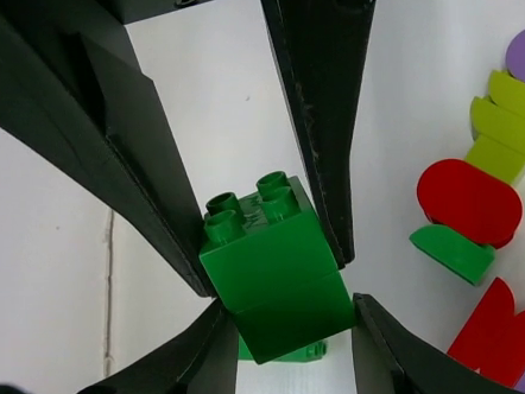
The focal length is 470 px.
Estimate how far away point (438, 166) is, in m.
0.284
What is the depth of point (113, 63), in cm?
10.1
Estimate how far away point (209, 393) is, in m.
0.095
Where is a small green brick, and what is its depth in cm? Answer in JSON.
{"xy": [312, 311], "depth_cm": 12.9}
